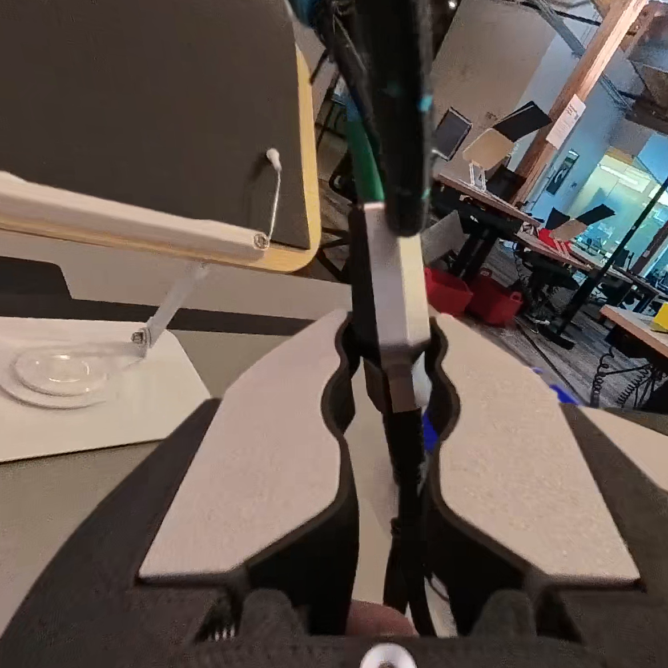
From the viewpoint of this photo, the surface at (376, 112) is 70 millimetres away.
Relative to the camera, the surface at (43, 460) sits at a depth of 344 millimetres.
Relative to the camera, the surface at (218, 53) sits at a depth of 394 millimetres.
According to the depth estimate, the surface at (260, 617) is 57 millimetres from the camera.
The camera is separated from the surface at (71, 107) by 314 millimetres.
